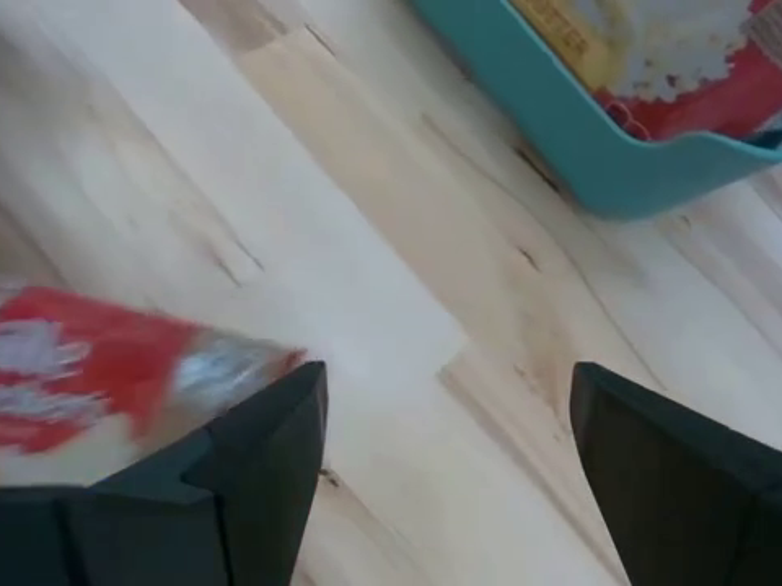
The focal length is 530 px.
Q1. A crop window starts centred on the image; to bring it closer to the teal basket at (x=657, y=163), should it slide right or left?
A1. right

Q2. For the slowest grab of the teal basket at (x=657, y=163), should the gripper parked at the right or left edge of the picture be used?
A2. left

